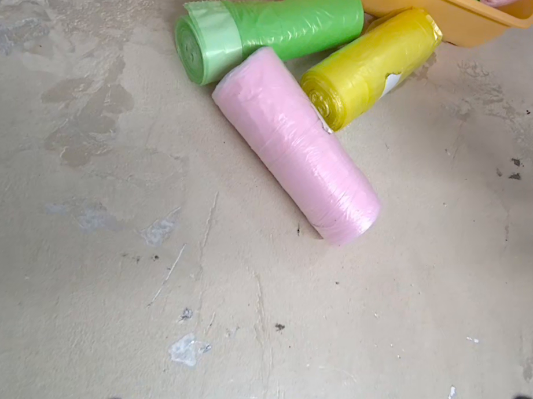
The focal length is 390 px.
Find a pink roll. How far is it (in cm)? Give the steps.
Location: (258, 96)
Edges: (237, 67), (363, 232)
Size in the image = √((363 - 237)² + (232 - 67)²) = 208 px
True size ≈ 13.0 cm
Depth = focal length × true size / size in the image = 390 × 13.0 / 208 = 24.4 cm
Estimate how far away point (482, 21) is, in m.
0.361
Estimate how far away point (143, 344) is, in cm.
22.2
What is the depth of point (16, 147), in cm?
21.1
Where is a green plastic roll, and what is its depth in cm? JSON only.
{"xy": [316, 19], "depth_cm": 28.9}
